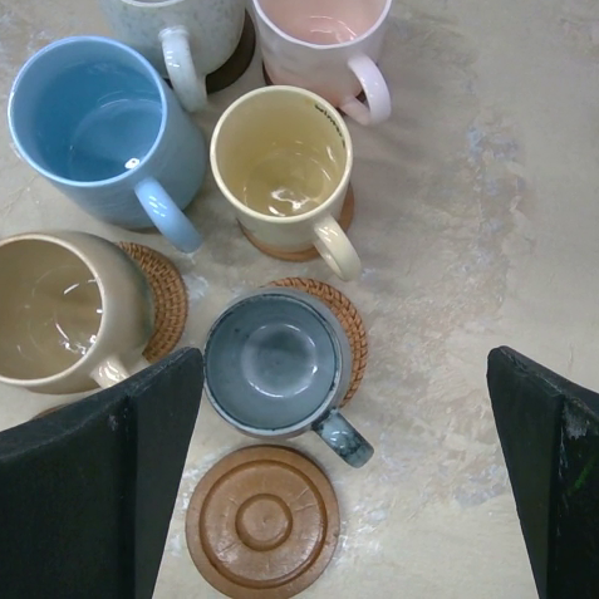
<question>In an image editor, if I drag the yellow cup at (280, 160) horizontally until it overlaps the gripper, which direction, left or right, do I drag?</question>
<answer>Right.</answer>
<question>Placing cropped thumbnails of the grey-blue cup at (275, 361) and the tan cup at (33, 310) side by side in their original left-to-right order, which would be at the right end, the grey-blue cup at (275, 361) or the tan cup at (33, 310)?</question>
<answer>The grey-blue cup.</answer>
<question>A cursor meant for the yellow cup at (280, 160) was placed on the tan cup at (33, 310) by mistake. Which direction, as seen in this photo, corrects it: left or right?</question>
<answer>Right.</answer>
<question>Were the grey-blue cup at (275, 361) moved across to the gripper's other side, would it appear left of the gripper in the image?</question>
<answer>No.</answer>
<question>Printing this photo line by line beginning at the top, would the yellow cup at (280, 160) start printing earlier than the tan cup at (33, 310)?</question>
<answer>Yes.</answer>
